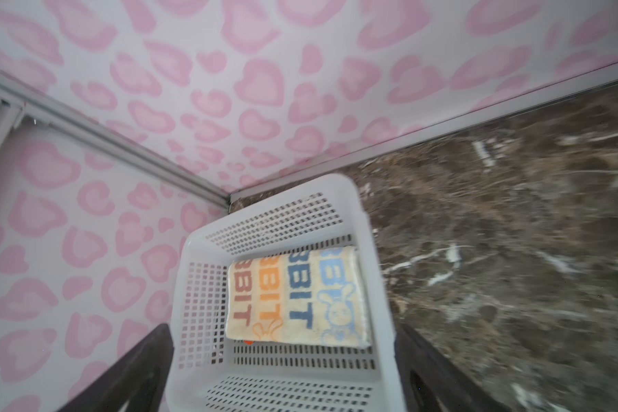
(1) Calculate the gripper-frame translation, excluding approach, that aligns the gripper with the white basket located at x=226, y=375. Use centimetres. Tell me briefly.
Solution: I'd say 9.0 cm to the left and 33.5 cm down.
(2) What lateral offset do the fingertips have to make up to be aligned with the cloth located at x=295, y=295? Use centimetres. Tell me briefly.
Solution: 2.6 cm to the right.
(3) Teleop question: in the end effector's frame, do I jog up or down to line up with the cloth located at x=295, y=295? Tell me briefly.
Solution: Shift down.
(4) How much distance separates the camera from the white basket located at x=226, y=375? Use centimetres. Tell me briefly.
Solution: 39.8 cm or so.
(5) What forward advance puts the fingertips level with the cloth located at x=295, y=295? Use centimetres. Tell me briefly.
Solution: About 20.4 cm along the axis.
